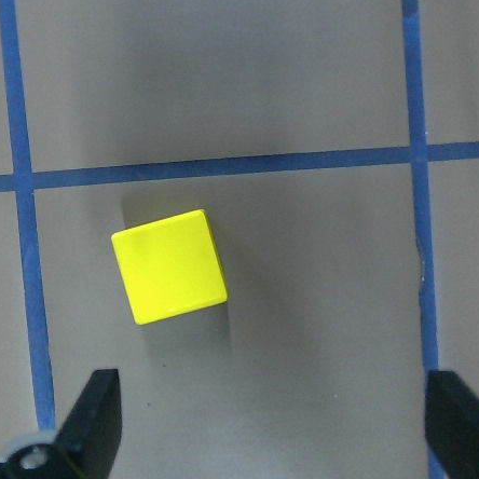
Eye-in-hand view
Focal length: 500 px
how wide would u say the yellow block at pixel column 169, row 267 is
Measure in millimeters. Around 48 mm across.
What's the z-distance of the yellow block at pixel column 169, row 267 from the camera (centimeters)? Somewhere near 24.8 cm.
